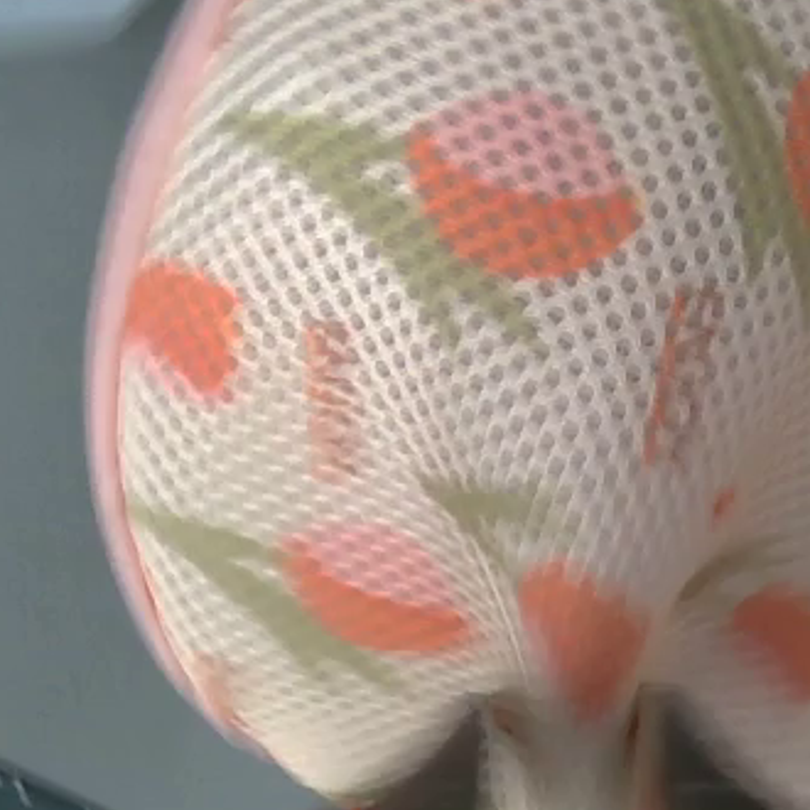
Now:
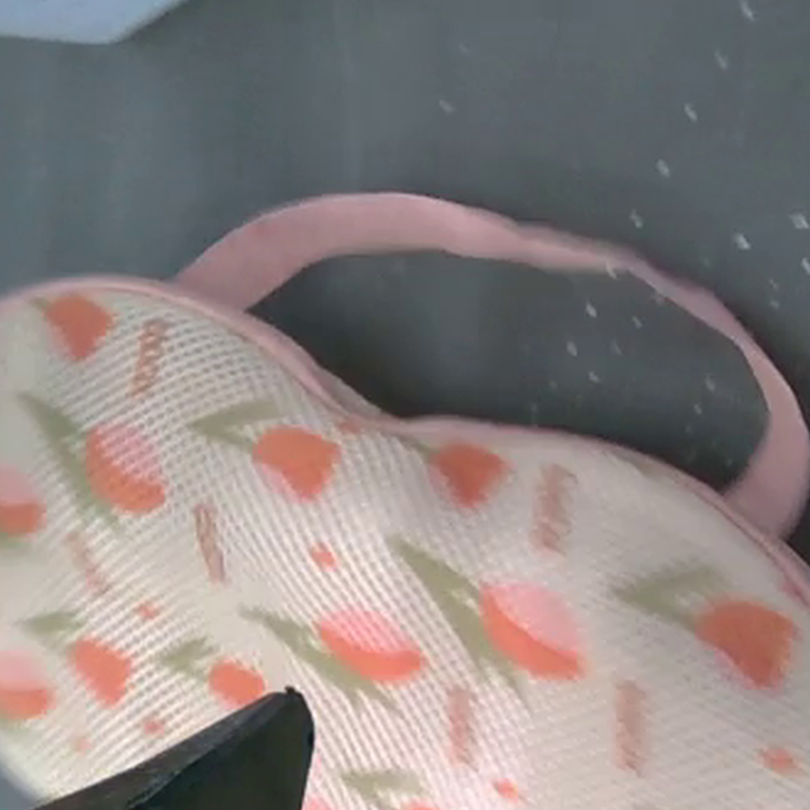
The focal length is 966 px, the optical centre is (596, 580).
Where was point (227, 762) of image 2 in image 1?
on the gripper
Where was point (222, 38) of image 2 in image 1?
out of view
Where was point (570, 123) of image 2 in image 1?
out of view
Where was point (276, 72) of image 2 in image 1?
out of view
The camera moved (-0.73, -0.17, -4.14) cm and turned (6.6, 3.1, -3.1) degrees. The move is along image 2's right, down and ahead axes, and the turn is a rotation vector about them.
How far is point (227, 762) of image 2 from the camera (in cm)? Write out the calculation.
Match in image 1: it moves with the camera, so can't triangulate
Estimated depth ≈ 11.4 cm
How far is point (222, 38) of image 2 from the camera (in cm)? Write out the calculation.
Match in image 1: out of view, so can't triangulate
Estimated depth ≈ 31.2 cm
